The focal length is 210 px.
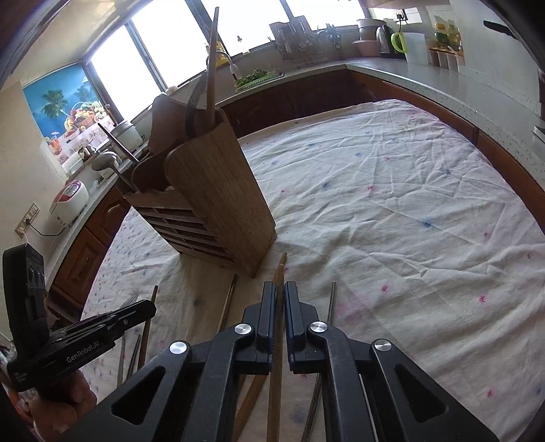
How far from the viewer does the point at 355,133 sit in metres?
0.321

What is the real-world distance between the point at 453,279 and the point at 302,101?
1157mm

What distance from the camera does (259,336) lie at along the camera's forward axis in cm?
7.3

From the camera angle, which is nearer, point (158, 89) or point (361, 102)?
point (361, 102)

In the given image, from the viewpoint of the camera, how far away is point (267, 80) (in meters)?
0.959

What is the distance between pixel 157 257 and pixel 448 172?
431 mm

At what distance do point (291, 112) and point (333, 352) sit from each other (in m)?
1.221

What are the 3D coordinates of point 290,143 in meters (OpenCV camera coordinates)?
(0.025, -0.169, 0.370)

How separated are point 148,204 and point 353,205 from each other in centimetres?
21.3

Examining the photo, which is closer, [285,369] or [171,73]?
[285,369]

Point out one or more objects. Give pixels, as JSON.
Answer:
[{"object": "speckled countertop", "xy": [443, 85]}]

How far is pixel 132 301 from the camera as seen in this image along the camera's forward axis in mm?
244

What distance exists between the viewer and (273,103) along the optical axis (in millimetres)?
1007

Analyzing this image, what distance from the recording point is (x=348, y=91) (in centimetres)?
90.6

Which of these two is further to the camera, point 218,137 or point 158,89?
point 158,89

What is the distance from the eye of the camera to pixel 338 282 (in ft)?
0.554

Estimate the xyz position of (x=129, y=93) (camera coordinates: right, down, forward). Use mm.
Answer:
(-1542, -1460, 1403)

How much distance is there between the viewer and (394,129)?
29.0cm
